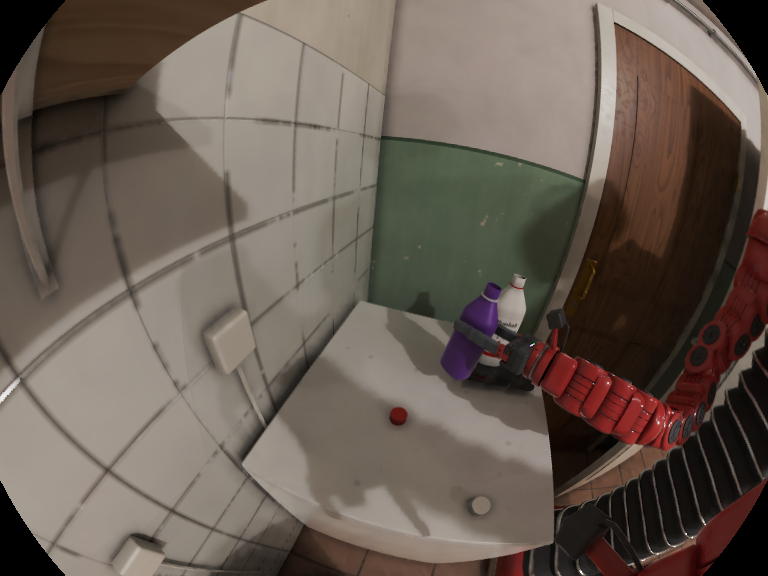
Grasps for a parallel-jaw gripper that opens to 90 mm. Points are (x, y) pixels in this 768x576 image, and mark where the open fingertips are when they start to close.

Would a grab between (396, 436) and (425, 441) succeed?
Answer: No

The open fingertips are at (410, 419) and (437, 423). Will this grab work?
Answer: No

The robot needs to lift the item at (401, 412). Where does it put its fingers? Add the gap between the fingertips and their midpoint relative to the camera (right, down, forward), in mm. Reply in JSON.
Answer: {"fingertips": [[383, 415], [410, 421]], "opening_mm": 55, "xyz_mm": [26, 257, 464]}

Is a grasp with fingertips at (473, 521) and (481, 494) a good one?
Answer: Yes

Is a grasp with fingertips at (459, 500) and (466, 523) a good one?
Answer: No

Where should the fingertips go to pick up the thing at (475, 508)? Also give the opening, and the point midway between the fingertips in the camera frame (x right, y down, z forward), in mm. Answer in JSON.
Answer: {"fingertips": [[469, 495], [484, 519]], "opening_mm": 53, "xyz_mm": [155, 364, 300]}

